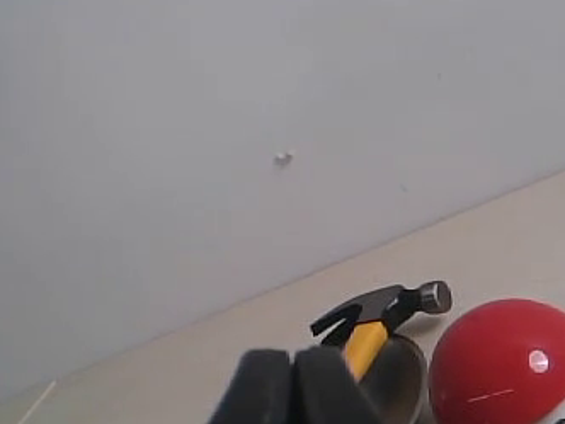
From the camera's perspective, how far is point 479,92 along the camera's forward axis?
713mm

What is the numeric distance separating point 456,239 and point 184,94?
30.1 cm

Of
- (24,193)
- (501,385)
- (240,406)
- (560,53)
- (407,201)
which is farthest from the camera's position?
(24,193)

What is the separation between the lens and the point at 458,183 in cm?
77.0

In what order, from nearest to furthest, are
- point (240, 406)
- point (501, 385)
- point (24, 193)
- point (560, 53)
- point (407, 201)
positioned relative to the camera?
point (240, 406) < point (501, 385) < point (560, 53) < point (407, 201) < point (24, 193)

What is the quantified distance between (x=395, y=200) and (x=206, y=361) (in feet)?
0.85

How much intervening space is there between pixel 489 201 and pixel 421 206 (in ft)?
0.23

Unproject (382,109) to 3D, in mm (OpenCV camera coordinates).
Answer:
(91, -93, 759)

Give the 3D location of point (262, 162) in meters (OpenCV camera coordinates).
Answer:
(-0.020, -0.050, 0.844)

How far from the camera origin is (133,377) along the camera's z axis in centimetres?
98.3

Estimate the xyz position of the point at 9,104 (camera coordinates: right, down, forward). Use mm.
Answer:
(-298, -117, 915)

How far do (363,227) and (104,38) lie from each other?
319 millimetres

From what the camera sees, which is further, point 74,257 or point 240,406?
point 74,257

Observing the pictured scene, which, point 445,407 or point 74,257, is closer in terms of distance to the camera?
point 445,407

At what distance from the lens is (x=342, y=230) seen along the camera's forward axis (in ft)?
2.81

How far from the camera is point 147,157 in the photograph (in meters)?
0.89

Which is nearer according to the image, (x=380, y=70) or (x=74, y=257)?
(x=380, y=70)

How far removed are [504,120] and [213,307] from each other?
1.383ft

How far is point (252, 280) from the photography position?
3.078 feet

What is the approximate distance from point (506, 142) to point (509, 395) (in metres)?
0.35

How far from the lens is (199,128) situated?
0.85m

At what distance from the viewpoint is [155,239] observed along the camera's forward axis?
3.124 ft

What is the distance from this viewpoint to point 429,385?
46.7 centimetres
